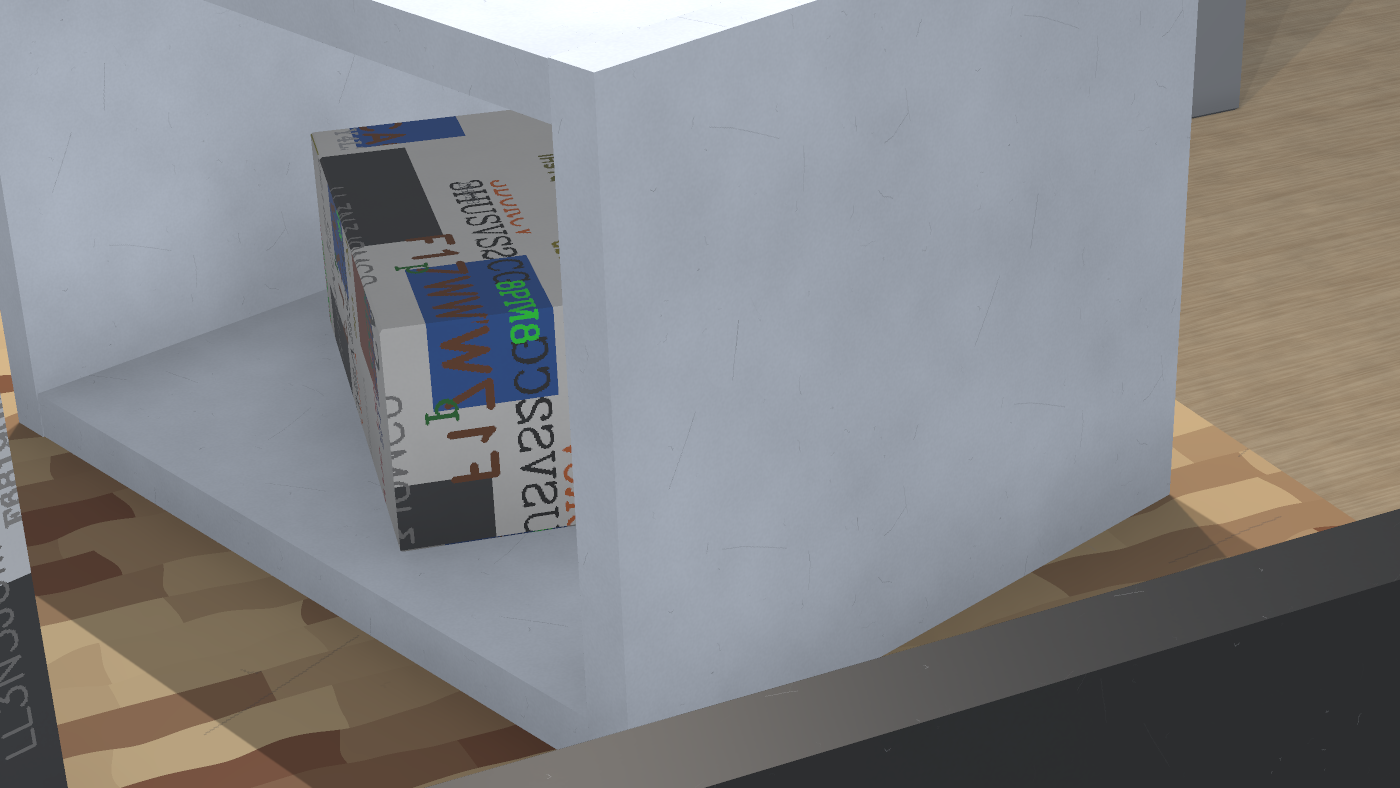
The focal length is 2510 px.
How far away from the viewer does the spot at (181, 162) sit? 765 millimetres
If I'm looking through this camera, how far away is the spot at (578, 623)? 626 millimetres
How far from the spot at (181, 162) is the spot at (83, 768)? 230 millimetres
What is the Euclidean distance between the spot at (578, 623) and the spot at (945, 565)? 95 millimetres
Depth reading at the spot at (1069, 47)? 612 millimetres
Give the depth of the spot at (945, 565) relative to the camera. 642 millimetres
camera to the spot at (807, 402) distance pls 584 millimetres
